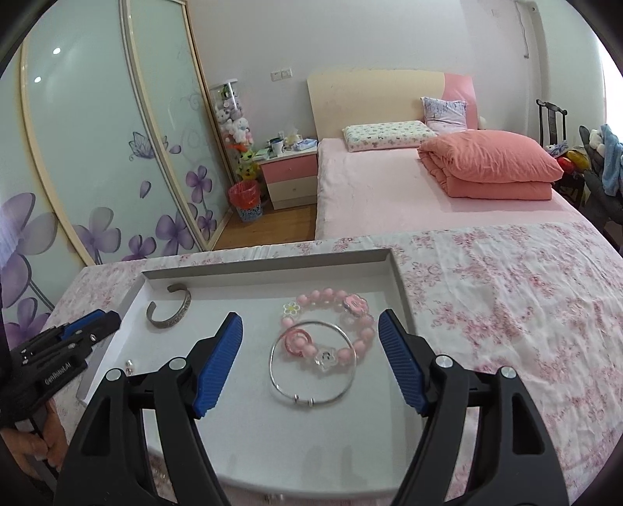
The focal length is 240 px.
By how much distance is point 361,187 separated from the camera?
1090 mm

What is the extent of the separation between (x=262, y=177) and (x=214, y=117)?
748 mm

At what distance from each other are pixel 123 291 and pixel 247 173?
1806mm

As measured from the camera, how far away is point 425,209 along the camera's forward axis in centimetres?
87.6

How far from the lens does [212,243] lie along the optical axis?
175.2cm

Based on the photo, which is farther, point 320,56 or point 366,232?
point 320,56

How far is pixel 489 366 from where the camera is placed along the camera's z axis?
0.459 feet

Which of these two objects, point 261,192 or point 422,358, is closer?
point 422,358

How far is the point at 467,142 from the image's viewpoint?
82.7cm

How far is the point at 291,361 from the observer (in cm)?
18.7

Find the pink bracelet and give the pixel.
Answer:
(330, 311)

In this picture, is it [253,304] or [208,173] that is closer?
[253,304]

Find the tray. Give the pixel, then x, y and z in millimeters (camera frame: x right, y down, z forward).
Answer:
[397, 272], at (78, 18, 205)

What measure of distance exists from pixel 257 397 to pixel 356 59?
2.176m

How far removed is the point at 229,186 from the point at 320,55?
1.452 metres

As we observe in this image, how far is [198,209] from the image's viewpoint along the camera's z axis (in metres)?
1.609

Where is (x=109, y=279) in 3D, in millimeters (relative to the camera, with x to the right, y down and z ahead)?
(-401, 54, 350)

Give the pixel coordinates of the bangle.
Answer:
(313, 364)

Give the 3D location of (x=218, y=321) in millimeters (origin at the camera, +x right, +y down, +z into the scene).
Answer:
(-98, 73, 235)

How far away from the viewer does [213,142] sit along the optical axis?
183.8 cm
